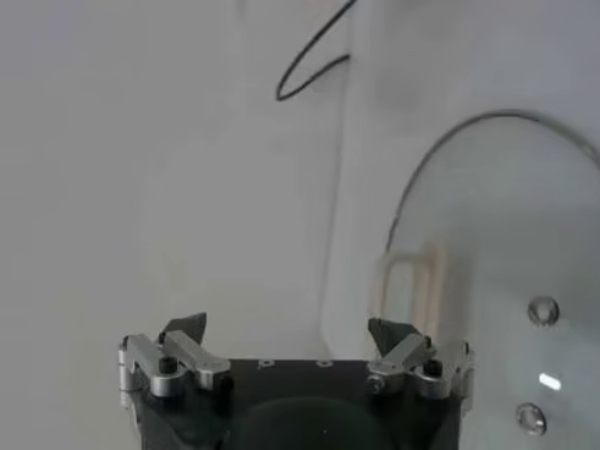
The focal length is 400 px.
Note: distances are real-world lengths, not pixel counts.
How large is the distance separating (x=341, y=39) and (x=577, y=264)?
0.564 m

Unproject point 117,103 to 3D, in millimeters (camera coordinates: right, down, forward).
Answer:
(-280, -186, 595)

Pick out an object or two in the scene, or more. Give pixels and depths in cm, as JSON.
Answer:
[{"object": "lid", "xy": [522, 232], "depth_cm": 24.6}]

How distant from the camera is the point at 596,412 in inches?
7.66

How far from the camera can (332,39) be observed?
0.664 metres

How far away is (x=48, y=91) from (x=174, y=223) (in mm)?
271

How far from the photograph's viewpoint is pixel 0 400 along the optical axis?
58.6 cm

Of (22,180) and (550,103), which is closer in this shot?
(550,103)

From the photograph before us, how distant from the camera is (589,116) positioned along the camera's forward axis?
0.215 m

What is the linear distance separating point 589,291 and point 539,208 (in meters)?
0.052

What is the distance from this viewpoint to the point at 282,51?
64.6 cm

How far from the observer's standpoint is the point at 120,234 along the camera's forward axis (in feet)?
2.004

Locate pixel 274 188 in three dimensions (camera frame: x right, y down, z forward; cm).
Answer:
(-4.4, -5.9, 65.6)

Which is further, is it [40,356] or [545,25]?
[40,356]

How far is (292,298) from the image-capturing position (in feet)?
2.196

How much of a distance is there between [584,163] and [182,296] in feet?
1.838

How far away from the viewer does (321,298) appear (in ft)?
2.218
